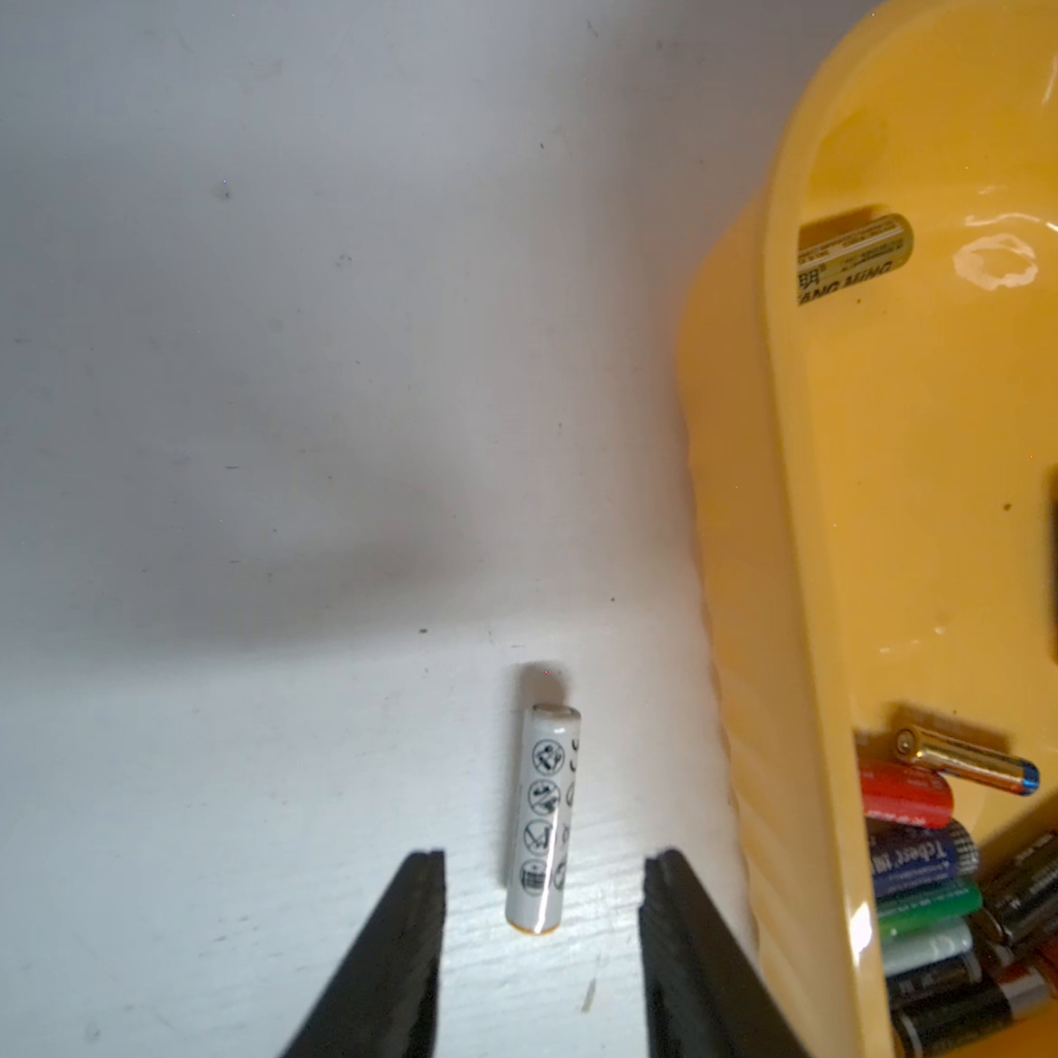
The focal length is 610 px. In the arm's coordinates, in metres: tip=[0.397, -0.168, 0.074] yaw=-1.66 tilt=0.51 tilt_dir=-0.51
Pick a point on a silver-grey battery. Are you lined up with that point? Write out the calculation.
Silver-grey battery: at (553, 720)
Going straight down, the gripper lands at: (496, 744)
Error right in the image: about 0.012 m
Error up in the image: about 0.008 m
Image right, in the arm's axes = (cos(yaw), sin(yaw)) = (cos(-1.66), sin(-1.66)) = (-0.089, -0.996)
Image up, in the arm's axes = (-sin(yaw), cos(yaw)) = (0.996, -0.089)
Move = error right * image right + error up * image up = 0.012 * (-0.089, -0.996) + 0.008 * (0.996, -0.089) = (0.007, -0.013) m
Target = tip + move = (0.397, -0.168) + (0.007, -0.013) = (0.404, -0.181) m
Distance to move = sqrt(0.007^2 + (-0.013)^2) = 0.015 m
Lined up (within 0.02 m)? 0.015 < 0.02, so yes
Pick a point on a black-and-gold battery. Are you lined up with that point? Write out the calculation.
Black-and-gold battery: at (932, 751)
Going straight down, the gripper lands at: (496, 744)
Error right in the image: about 0.118 m
Error up in the image: about -0.007 m
Image right, in the arm's axes = (cos(yaw), sin(yaw)) = (cos(-1.66), sin(-1.66)) = (-0.089, -0.996)
Image up, in the arm's axes = (-sin(yaw), cos(yaw)) = (0.996, -0.089)
Move = error right * image right + error up * image up = 0.118 * (-0.089, -0.996) + (-0.007) * (0.996, -0.089) = (-0.017, -0.117) m
Target = tip + move = (0.397, -0.168) + (-0.017, -0.117) = (0.380, -0.285) m
Distance to move = sqrt((-0.017)^2 + (-0.117)^2) = 0.118 m
Lined up (within 0.02 m)? 0.118 >= 0.02, so no
